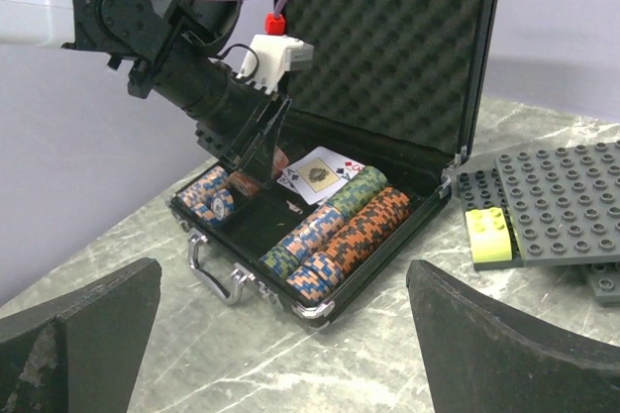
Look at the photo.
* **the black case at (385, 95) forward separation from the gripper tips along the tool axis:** 34 cm
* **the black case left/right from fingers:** right 10 cm
